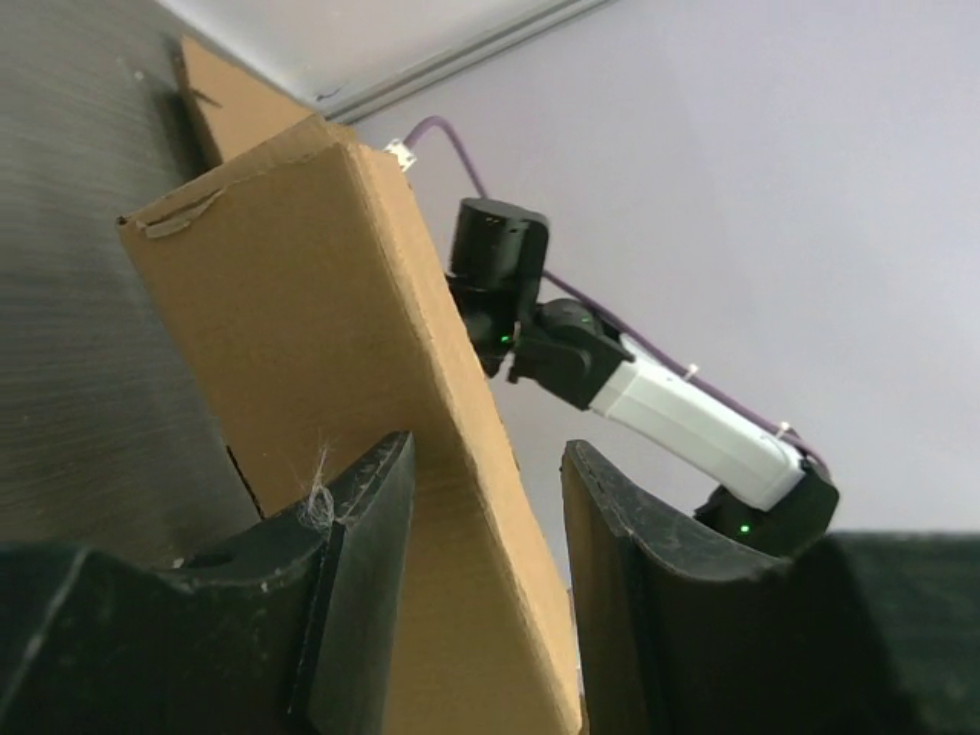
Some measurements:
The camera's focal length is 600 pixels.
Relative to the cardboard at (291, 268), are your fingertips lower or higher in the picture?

lower

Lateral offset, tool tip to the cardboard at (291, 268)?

left by 4.6 cm

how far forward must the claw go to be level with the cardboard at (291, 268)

3.0 cm

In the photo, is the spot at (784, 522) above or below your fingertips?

below

